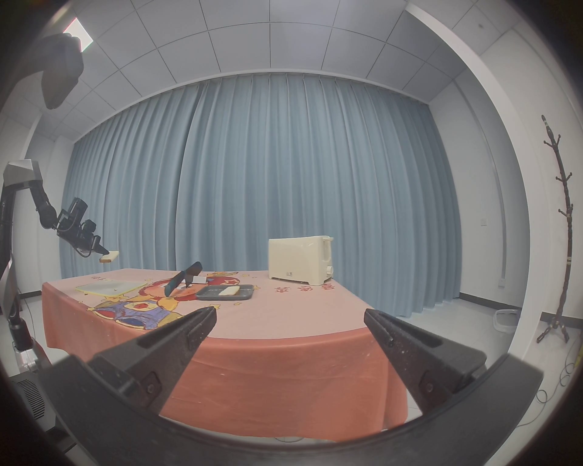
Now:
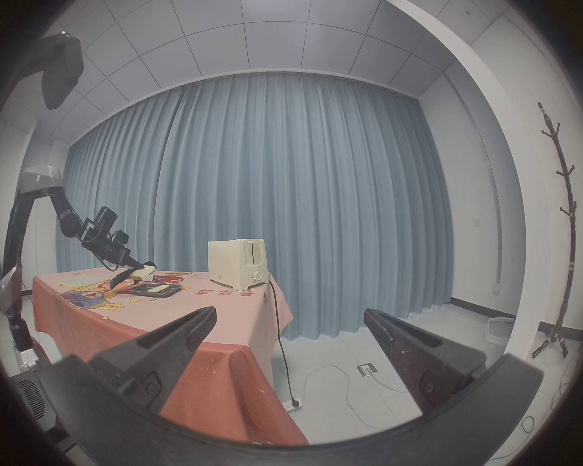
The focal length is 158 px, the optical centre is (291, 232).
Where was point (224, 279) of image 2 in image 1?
[296, 276]
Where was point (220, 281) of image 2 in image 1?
[288, 278]
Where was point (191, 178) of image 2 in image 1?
[215, 176]
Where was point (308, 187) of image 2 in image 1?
[334, 187]
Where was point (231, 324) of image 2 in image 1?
[354, 311]
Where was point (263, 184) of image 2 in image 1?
[292, 183]
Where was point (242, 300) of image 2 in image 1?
[331, 292]
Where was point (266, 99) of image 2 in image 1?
[289, 99]
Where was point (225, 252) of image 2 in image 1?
[299, 249]
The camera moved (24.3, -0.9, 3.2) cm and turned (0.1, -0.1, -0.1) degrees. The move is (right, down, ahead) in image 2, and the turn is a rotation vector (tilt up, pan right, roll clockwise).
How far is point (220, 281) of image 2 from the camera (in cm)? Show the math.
In image 1: (288, 278)
Lens distortion: too large to triangulate
Depth ≈ 51.7 cm
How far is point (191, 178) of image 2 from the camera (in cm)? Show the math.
In image 1: (215, 176)
Lens distortion: too large to triangulate
Depth ≈ 126.8 cm
